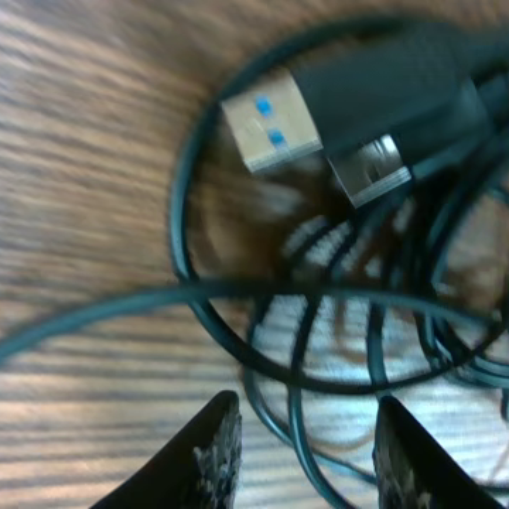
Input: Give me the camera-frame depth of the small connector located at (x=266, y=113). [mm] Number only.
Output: 80
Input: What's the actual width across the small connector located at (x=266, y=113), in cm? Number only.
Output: 1.4
